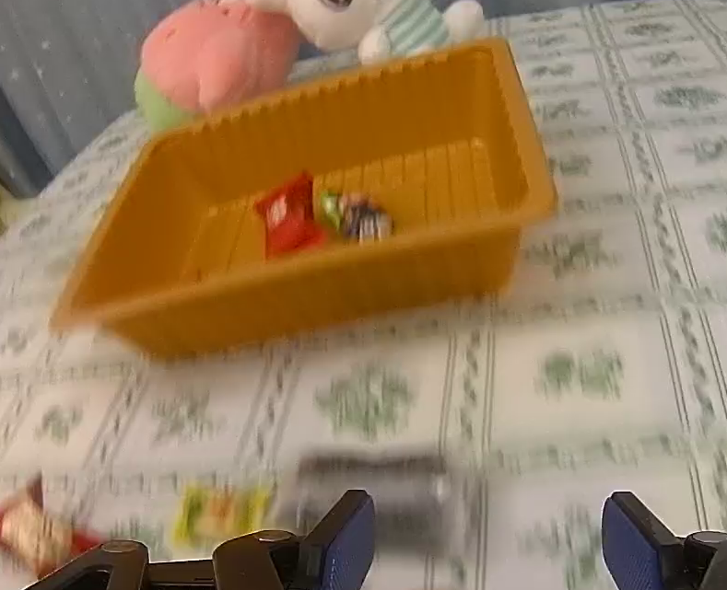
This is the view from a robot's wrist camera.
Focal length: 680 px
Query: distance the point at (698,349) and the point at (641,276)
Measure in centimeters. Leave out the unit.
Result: 5.9
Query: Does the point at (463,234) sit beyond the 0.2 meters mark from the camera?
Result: yes
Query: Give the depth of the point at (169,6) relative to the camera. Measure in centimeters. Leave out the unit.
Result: 98.3
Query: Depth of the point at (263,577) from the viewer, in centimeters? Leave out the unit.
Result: 8.3
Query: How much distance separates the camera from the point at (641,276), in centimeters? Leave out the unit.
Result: 32.6
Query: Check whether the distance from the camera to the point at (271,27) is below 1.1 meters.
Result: yes
